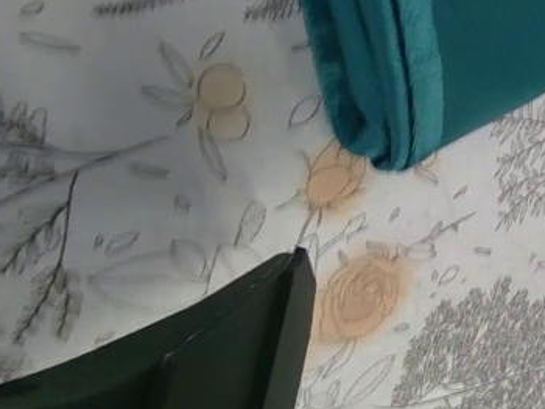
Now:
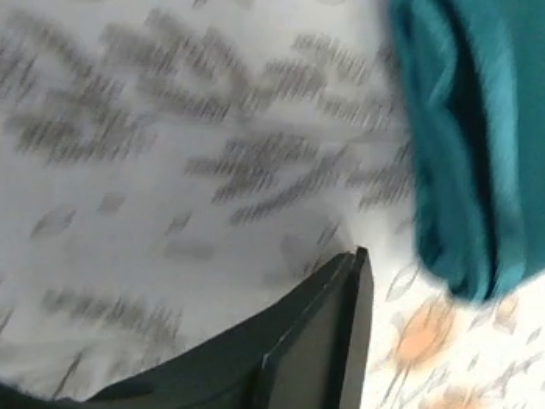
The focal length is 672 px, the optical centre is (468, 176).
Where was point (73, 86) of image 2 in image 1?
out of view
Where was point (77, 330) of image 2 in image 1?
out of view
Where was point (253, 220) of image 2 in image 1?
[120, 18]
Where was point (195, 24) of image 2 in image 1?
out of view
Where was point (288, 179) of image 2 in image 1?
out of view
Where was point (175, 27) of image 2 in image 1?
out of view
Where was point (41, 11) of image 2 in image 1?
out of view
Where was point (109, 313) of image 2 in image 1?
out of view
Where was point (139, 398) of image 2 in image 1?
on the gripper
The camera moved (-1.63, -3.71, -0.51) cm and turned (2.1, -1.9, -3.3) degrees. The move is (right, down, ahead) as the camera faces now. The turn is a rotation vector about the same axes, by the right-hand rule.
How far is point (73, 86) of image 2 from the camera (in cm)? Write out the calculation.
In image 1: out of view, so can't triangulate
Estimated depth ≈ 10.4 cm
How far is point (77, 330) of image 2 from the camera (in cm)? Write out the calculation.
In image 1: out of view, so can't triangulate
Estimated depth ≈ 11.6 cm
